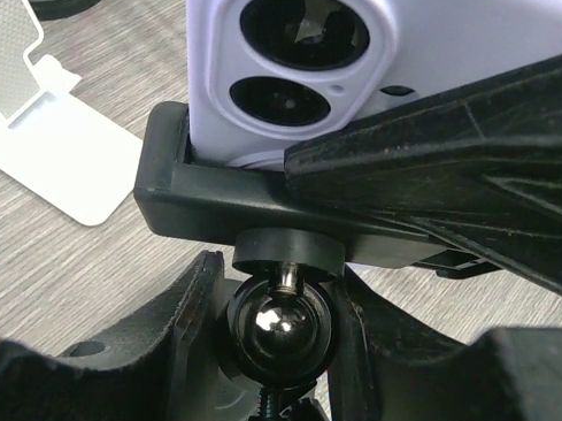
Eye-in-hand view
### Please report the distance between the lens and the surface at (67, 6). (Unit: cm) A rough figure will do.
32

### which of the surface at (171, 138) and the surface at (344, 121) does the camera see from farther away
surface at (171, 138)

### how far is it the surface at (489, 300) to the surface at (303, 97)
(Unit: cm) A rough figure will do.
29

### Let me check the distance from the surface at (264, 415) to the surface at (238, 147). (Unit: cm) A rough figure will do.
7

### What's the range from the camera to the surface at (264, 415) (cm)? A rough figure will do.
11

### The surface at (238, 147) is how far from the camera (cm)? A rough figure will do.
9

